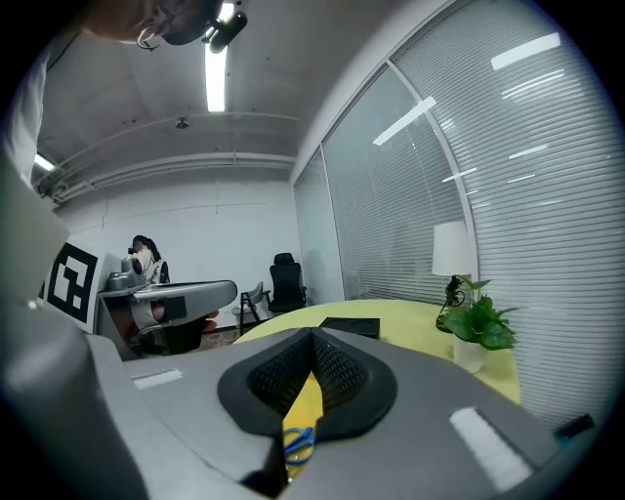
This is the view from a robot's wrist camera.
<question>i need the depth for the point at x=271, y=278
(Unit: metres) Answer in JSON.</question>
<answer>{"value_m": 2.48}</answer>
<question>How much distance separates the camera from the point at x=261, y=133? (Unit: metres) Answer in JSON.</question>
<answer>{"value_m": 2.00}</answer>
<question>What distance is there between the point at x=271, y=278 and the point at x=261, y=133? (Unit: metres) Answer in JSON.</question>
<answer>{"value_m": 2.50}</answer>
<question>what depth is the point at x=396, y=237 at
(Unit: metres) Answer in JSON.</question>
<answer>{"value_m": 0.87}</answer>
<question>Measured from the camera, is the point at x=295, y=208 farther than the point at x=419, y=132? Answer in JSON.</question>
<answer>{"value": true}</answer>
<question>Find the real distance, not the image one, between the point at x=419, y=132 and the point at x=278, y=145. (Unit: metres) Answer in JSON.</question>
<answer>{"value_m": 2.69}</answer>
